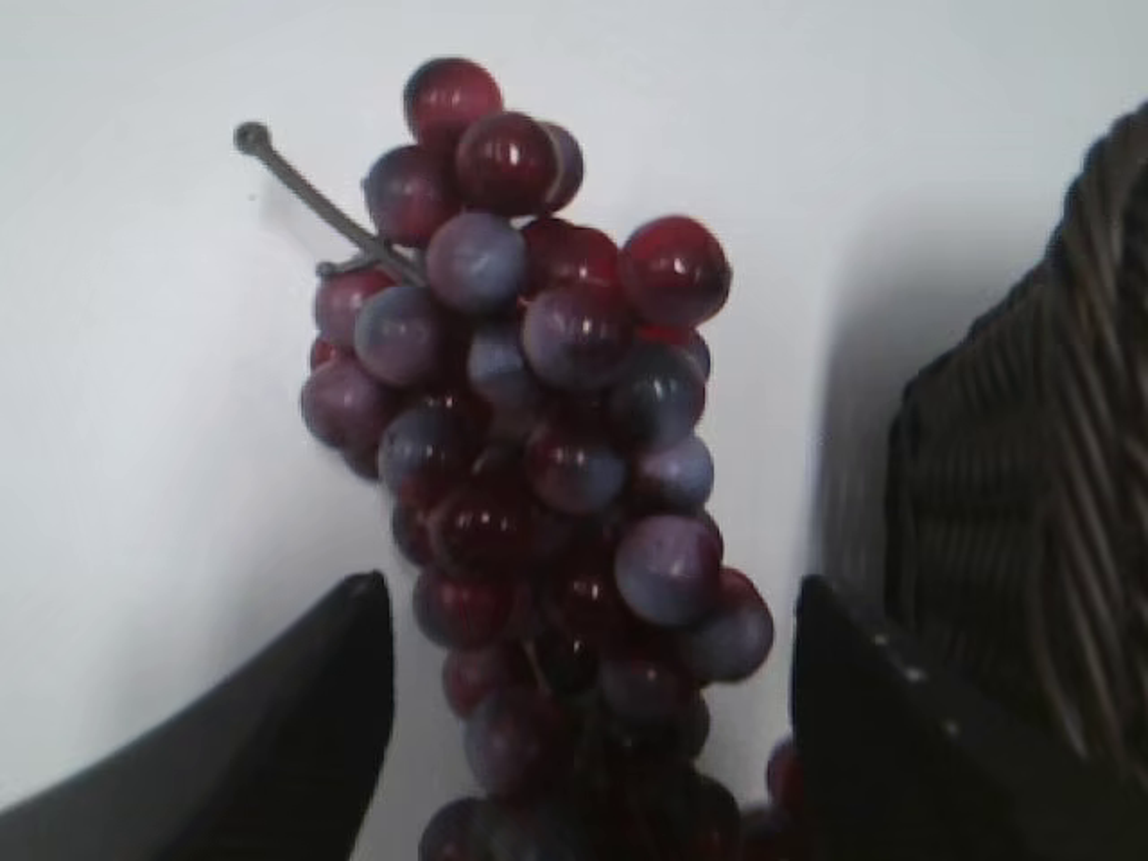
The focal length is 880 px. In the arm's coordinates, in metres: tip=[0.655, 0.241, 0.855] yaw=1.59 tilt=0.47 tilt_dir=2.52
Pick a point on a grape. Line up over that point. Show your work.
Grape: at (537, 485)
Going straight down, the gripper lands at: (525, 586)
Error right in the image ≈ -0.001 m
Error up in the image ≈ 0.019 m
Image right, in the arm's axes = (cos(yaw), sin(yaw)) = (cos(1.59), sin(1.59)) = (-0.019, 1.000)
Image up, in the arm's axes = (-sin(yaw), cos(yaw)) = (-1.000, -0.019)
Move = error right × image right + error up × image up = -0.001 × (-0.019, 1.000) + 0.019 × (-1.000, -0.019) = (-0.019, -0.001) m
New position = tip + move = (0.655, 0.241) + (-0.019, -0.001) = (0.636, 0.240) m
Length of the move = √((-0.019)² + (-0.001)²) = 0.019 m
Already lined up (within 0.02 m)? 0.019 < 0.02, so yes
